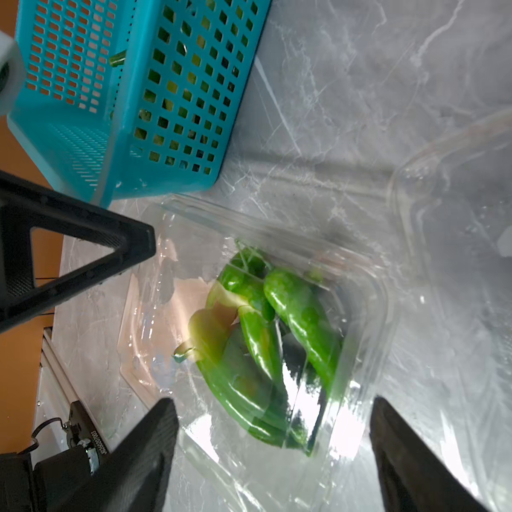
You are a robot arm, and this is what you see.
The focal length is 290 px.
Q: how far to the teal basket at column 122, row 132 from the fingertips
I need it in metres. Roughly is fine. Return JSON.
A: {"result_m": 0.16}
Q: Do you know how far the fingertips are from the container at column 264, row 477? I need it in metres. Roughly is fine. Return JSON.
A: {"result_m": 0.16}
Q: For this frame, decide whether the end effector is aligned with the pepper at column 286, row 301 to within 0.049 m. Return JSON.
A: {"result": true}
